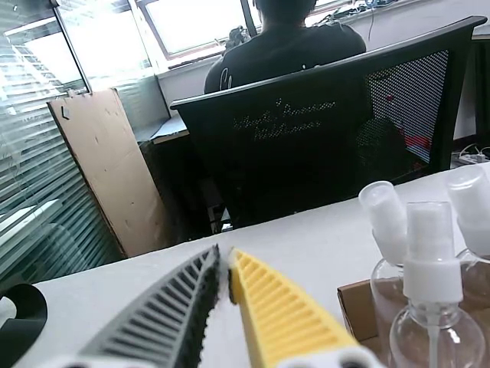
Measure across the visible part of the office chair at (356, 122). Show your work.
Real span ≈ 44.8 cm
Opposite edges: (206, 166), (460, 93)
Apparent span = √((460 - 206)² + (166 - 93)²) = 264 px
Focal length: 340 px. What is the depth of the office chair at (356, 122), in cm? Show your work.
Depth = focal length · real span / apparent span = 340 · 44.8 / 264 = 57.7 cm
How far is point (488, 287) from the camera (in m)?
0.202
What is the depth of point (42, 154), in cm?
98.9
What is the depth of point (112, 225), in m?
1.047
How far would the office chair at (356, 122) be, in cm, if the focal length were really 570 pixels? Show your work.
Depth = focal length · real span / apparent span = 570 · 44.8 / 264 = 96.7 cm
